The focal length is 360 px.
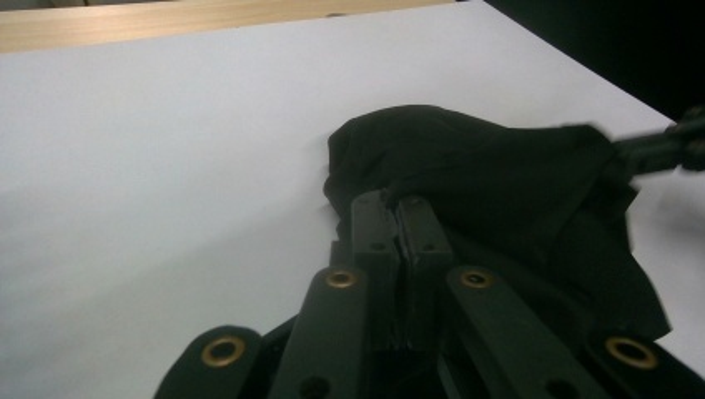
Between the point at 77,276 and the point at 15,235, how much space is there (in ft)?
0.130

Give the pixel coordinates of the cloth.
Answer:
(499, 182)

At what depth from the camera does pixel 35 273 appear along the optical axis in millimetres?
169

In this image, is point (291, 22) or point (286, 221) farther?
point (291, 22)

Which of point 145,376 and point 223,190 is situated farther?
point 223,190

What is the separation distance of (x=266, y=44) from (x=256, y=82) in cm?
6.1

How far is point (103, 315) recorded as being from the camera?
0.541 feet

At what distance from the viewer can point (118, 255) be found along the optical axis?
0.600 feet

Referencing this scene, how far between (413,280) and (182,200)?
0.573 feet

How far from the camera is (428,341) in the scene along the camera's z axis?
82mm

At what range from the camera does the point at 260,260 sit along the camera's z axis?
0.200 meters

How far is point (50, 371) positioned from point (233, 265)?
8.4cm

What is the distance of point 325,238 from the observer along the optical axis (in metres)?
0.218

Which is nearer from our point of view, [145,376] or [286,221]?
[145,376]

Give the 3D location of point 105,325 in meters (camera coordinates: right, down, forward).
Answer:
(-0.112, 0.057, 0.162)

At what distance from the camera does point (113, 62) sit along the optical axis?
27.1cm

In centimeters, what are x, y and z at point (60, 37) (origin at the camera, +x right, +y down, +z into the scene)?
(-24.7, -13.8, 30.3)

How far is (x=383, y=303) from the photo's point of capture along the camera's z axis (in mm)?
83
